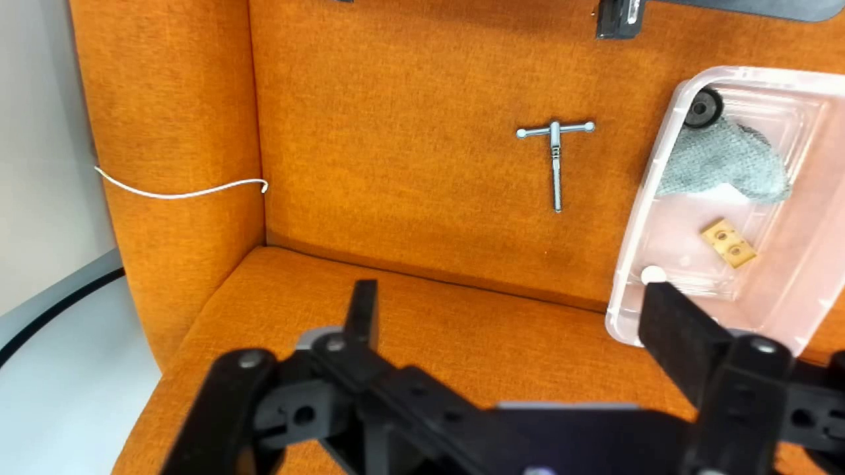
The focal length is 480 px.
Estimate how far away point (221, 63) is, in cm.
74.2
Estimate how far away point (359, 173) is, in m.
0.851
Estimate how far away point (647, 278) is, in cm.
82.5
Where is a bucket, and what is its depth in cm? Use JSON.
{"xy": [638, 218], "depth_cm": 66.0}
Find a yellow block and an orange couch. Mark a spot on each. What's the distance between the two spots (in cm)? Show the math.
Yellow block: at (728, 242), depth ≈ 76.1 cm
Orange couch: at (397, 132), depth ≈ 79.8 cm
Gap across the image ≈ 55.2 cm
Depth gap = 79.8 - 76.1 = 3.7 cm
Straight-line distance = √(gap across the image² + depth gap²) = √(55.2² + 3.7²) = 55.3 cm
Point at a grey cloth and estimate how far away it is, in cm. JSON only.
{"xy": [732, 161], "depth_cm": 66.6}
